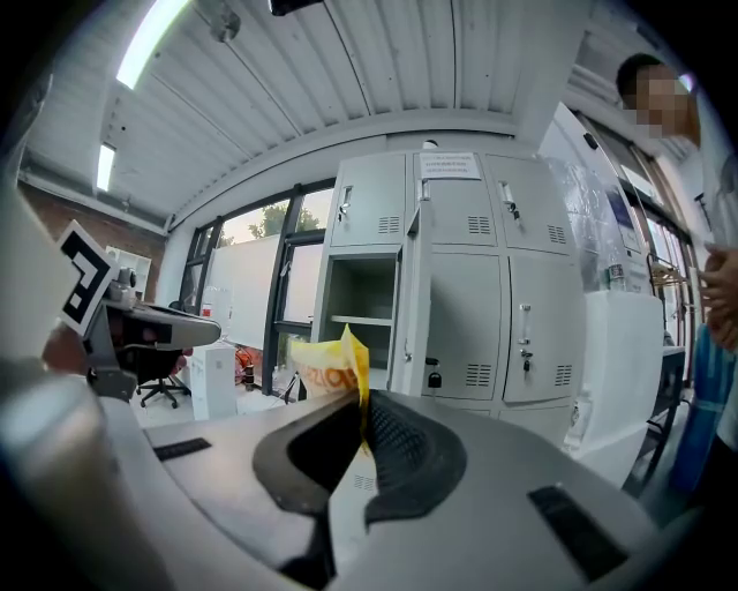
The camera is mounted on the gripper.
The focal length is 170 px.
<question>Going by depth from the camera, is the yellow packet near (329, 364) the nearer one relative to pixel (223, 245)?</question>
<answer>yes</answer>
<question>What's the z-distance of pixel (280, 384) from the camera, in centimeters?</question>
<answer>142.2 cm</answer>
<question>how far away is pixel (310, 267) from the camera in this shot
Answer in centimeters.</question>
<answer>147.9 cm</answer>
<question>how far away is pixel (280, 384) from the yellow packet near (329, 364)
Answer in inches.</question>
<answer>67.3 in</answer>
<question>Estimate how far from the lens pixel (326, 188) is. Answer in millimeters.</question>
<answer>1624 mm</answer>
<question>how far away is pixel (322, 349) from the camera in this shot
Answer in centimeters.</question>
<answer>11.6 cm</answer>
